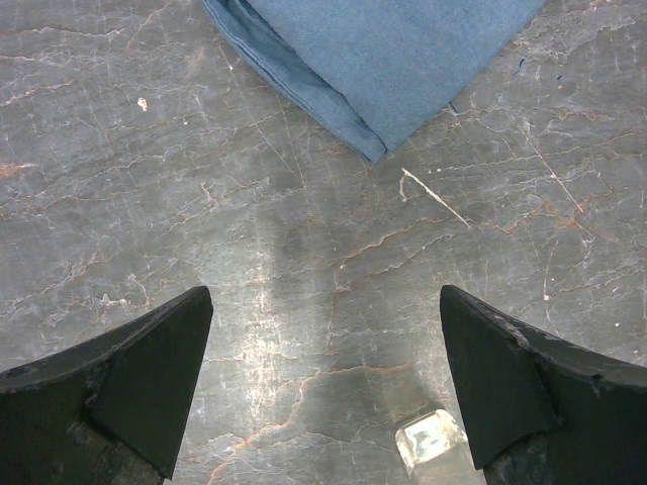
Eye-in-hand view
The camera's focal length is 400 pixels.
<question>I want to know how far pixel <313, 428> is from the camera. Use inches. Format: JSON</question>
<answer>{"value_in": 11.7}</answer>
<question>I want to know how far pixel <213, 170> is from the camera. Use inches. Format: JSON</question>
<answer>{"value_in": 11.6}</answer>
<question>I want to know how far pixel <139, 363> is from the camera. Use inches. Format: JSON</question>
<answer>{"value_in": 3.6}</answer>
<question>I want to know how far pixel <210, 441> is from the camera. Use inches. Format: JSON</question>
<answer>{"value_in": 11.7}</answer>
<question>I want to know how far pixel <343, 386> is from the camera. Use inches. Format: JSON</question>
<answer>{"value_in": 11.7}</answer>
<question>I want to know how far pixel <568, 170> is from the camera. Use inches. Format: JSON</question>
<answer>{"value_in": 11.9}</answer>
